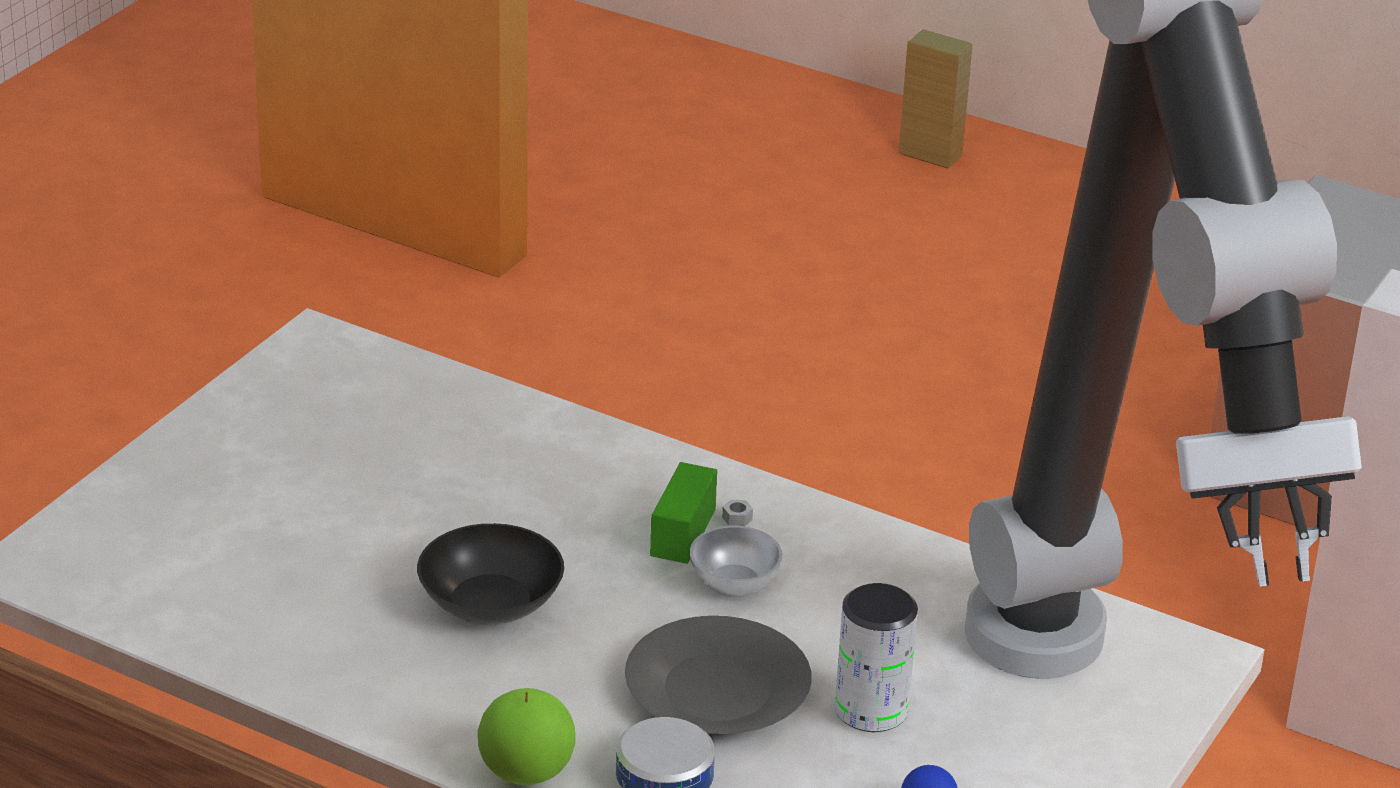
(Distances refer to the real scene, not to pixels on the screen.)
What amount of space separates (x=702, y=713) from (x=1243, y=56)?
780 millimetres

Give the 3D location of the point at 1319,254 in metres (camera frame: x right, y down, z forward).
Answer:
(0.471, -0.106, 2.354)

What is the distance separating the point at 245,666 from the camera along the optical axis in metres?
2.79

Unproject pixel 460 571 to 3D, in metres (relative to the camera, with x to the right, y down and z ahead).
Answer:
(-0.224, 0.166, 2.899)

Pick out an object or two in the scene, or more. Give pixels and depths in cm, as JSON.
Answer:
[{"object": "bowl", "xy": [490, 572], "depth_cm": 290.7}, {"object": "nut", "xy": [737, 512], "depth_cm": 298.7}]

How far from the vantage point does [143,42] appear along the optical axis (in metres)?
5.59

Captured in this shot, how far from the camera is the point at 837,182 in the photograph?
525.9 cm

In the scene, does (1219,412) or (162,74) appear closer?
(1219,412)

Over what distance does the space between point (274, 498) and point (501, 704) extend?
46.5cm

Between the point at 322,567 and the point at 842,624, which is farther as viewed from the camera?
the point at 322,567

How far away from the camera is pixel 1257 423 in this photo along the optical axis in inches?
93.29

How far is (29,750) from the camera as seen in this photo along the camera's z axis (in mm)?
2375

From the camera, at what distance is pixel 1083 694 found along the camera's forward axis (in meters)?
2.80

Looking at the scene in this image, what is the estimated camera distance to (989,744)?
2734 mm

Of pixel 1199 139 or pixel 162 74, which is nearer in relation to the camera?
pixel 1199 139

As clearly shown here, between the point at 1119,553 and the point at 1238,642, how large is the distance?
0.17 m

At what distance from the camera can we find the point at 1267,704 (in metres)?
4.14

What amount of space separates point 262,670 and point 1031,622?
2.284 feet
